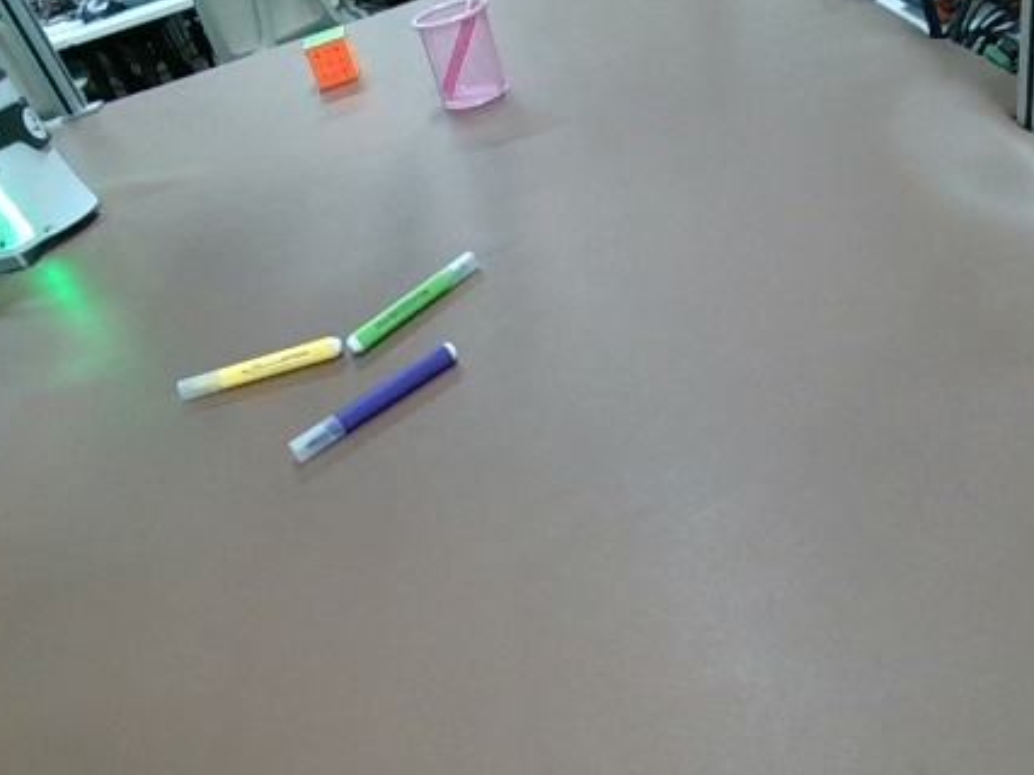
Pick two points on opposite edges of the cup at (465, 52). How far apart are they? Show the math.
True span ≈ 7.5 cm
Opposite edges: (431, 65), (492, 42)
Span in the image = sqrt((492 - 431)^2 + (65 - 42)^2) = 65 px
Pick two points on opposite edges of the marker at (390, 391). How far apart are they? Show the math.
True span ≈ 13.1 cm
Opposite edges: (293, 453), (456, 349)
Span in the image = sqrt((456 - 293)^2 + (453 - 349)^2) = 193 px
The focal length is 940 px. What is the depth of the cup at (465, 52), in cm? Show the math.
Depth = focal length * true span / span in the image = 940 * 7.5 / 65 = 108.5 cm
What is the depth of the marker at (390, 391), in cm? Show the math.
Depth = focal length * true span / span in the image = 940 * 13.1 / 193 = 63.8 cm
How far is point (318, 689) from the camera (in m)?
0.455
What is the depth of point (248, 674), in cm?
47.5
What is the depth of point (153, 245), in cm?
101.0
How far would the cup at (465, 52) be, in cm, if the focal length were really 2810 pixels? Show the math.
Depth = focal length * true span / span in the image = 2810 * 7.5 / 65 = 324.2 cm
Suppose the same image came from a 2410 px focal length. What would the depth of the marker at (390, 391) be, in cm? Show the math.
Depth = focal length * true span / span in the image = 2410 * 13.1 / 193 = 163.6 cm
